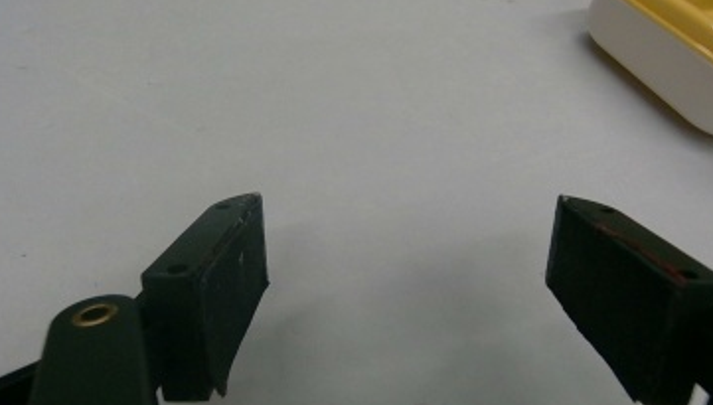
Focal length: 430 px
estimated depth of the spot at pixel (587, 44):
271 millimeters
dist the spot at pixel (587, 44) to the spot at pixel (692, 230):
144 millimeters
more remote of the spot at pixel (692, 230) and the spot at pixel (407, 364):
the spot at pixel (692, 230)
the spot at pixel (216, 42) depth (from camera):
248 millimeters
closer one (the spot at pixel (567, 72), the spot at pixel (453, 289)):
the spot at pixel (453, 289)
